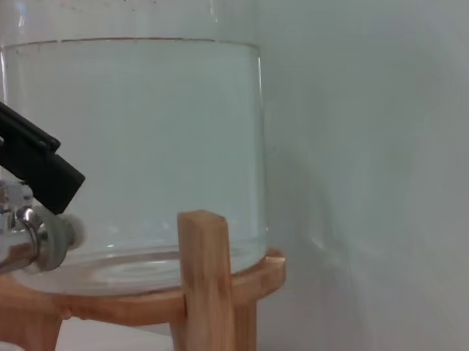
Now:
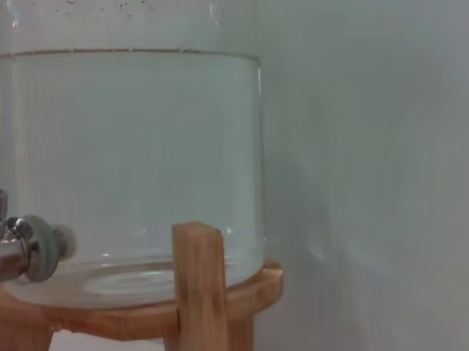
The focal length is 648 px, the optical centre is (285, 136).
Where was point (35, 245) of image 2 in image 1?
[45, 234]
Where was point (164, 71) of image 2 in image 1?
[167, 64]
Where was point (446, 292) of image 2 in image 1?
[446, 278]
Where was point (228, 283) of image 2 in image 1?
[232, 270]
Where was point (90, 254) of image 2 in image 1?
[96, 246]
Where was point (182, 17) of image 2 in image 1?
[184, 11]
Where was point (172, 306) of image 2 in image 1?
[178, 292]
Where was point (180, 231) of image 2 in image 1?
[186, 218]
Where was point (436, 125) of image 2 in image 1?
[433, 114]
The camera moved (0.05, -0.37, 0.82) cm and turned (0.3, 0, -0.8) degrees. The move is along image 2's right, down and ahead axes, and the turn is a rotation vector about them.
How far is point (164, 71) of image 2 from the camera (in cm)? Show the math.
Match in image 1: (167, 64)
Lens distortion: small
Corrected for the turn = (167, 64) rotated by (-0.3, 0, 0.8) degrees = (168, 66)
Disparity in y = 66 - 71 = -5 px, too small to triangulate
Estimated depth ≈ 32.1 cm
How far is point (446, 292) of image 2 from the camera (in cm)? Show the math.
Match in image 1: (446, 278)
Lens distortion: small
Corrected for the turn = (446, 278) rotated by (-0.3, 0, 0.8) degrees = (444, 284)
Disparity in y = 284 - 292 = -8 px, too small to triangulate
Estimated depth ≈ 42.8 cm
